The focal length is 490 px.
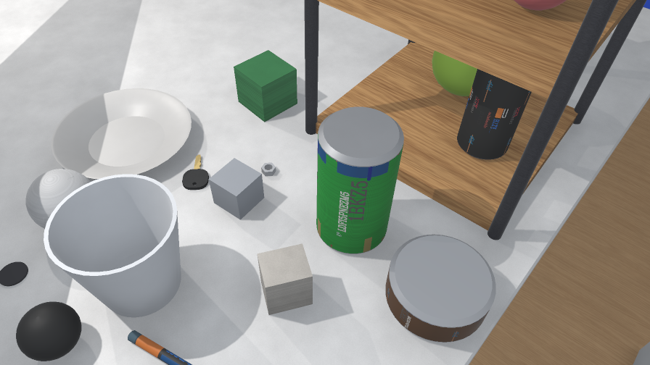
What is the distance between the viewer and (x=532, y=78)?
1.144 ft

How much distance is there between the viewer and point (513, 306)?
1.243 meters

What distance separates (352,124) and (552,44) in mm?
160

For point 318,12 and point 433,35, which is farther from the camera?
point 318,12

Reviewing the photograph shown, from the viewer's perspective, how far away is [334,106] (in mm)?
562

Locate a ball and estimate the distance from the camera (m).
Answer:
[48, 331], 0.351 m

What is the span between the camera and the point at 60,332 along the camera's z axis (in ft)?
1.166

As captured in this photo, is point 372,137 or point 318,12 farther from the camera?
point 318,12

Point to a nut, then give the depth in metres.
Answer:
[268,166], 0.513 metres

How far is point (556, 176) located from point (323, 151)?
285 millimetres

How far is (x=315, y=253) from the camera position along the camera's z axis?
0.446 metres

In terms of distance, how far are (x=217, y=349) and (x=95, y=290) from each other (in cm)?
10.2

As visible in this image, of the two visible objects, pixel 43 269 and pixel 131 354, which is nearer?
pixel 131 354

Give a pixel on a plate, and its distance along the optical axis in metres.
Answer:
(121,132), 0.540 metres

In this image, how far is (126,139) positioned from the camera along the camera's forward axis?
1.750 feet

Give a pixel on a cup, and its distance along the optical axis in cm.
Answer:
[119, 239], 42.0 cm

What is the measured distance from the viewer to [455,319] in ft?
1.209

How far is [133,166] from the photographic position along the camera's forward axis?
0.499 metres

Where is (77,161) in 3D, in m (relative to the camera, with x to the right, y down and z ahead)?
(-0.249, -0.021, 0.498)

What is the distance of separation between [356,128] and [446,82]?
21.7 cm

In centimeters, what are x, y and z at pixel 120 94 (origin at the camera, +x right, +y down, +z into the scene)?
(-23.3, -10.0, 56.3)
